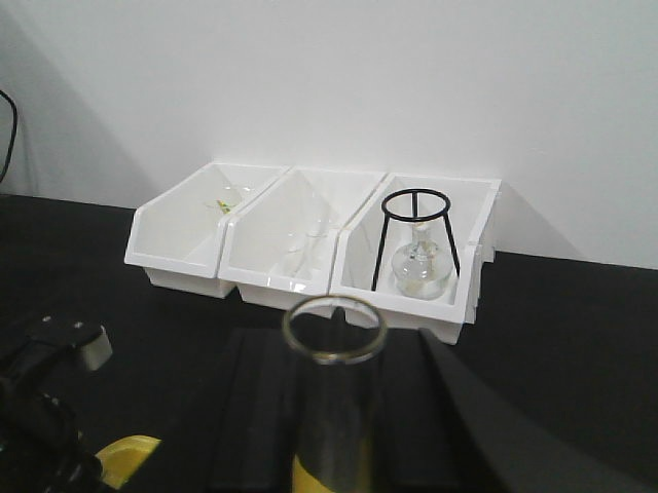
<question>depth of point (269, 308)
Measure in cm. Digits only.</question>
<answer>67.3</answer>
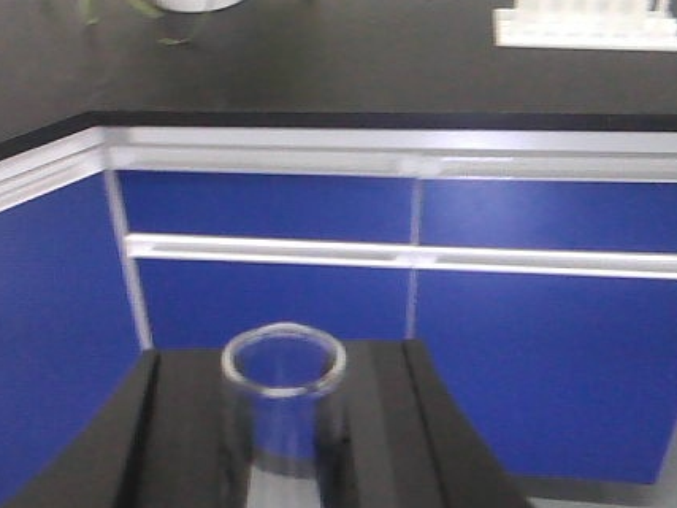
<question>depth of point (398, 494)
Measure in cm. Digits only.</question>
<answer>9.1</answer>
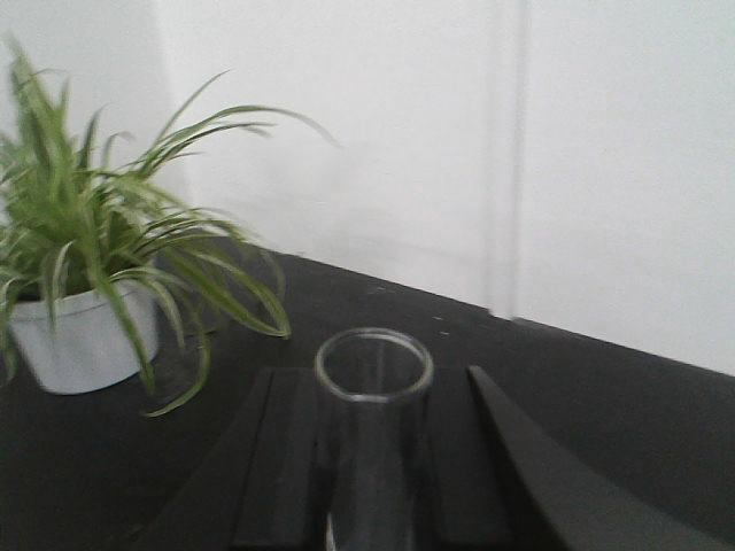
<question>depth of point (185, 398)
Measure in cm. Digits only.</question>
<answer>63.5</answer>
